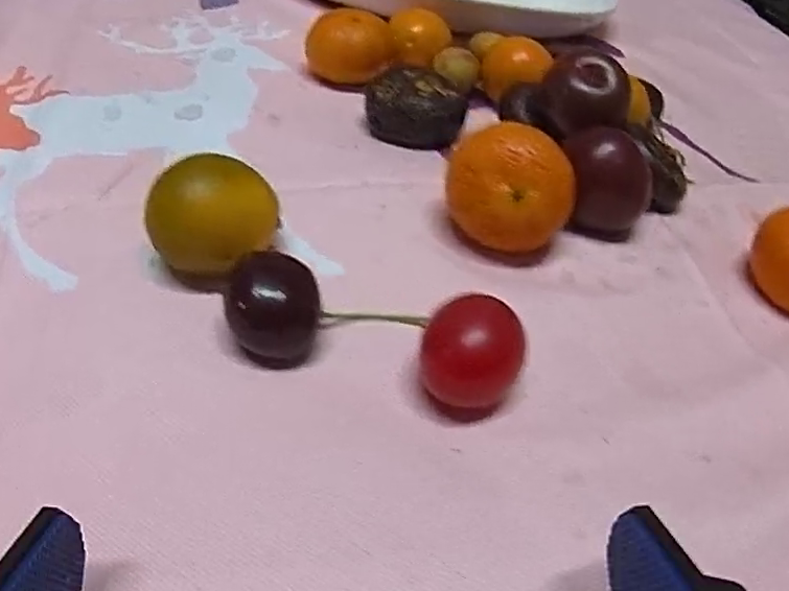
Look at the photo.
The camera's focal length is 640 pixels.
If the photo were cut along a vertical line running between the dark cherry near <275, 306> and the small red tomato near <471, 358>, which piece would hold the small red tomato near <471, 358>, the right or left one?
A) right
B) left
A
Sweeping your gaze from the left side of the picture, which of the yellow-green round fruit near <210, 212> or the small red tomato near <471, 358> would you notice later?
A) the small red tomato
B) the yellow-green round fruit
A
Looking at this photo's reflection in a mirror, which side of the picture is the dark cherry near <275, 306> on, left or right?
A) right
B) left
A
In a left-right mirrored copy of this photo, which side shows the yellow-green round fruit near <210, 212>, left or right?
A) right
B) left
A
